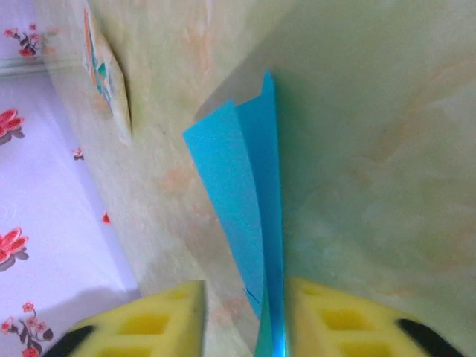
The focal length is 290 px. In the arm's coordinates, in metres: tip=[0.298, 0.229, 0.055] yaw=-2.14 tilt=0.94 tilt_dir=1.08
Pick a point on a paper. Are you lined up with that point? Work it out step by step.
Paper: pixel (232, 144)
Spot straight below the gripper: (331, 238)
Gap right in the image ~ -0.055 m
Gap up in the image ~ 0.025 m
Image right, in the arm's axes = (cos(yaw), sin(yaw)) = (cos(-2.14), sin(-2.14)) = (-0.539, -0.842)
Image up, in the arm's axes = (-sin(yaw), cos(yaw)) = (0.842, -0.539)
Move = gap right * image right + gap up * image up = -0.055 * (-0.539, -0.842) + 0.025 * (0.842, -0.539) = (0.051, 0.033) m
New position = tip + move = (0.298, 0.229) + (0.051, 0.033) = (0.349, 0.262) m
Distance to move = sqrt(0.051**2 + 0.033**2) = 0.061 m
Lined up (within 0.02 m)? 0.061 >= 0.02, so no
